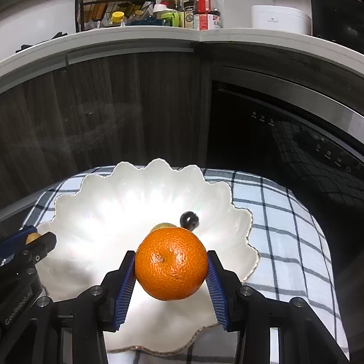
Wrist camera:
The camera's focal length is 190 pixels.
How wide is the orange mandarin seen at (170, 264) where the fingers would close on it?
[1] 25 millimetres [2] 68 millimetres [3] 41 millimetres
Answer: 3
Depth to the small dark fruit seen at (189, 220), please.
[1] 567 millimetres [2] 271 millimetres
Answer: 2
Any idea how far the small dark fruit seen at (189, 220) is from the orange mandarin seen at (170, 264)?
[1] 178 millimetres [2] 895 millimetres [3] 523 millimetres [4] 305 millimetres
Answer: 1
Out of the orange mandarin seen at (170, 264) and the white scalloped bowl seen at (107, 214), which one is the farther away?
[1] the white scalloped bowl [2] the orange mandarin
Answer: 1
